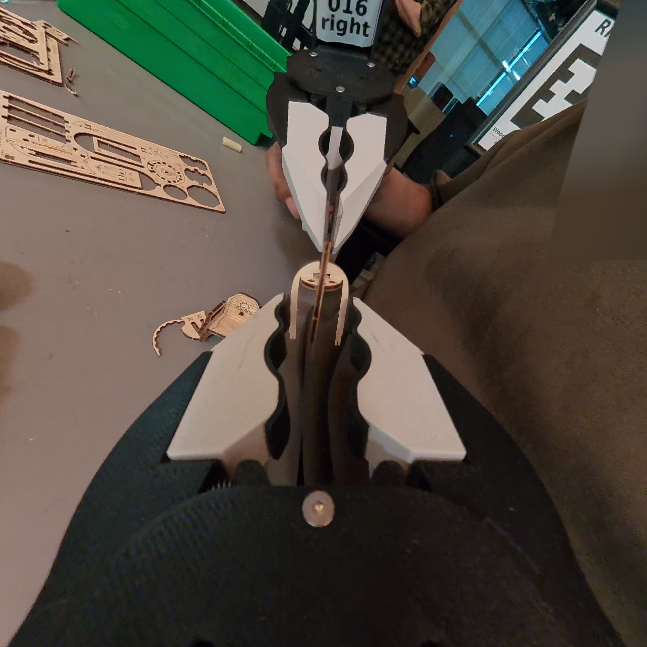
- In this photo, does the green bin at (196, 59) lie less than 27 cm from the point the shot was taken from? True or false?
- False.
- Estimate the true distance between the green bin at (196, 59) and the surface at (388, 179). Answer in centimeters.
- Roughly 30.4 cm.
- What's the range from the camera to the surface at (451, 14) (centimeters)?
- Roughly 176.1 cm.
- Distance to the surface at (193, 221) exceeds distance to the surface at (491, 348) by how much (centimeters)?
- Roughly 8.5 cm.
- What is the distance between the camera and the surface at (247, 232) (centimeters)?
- Roughly 30.8 cm.
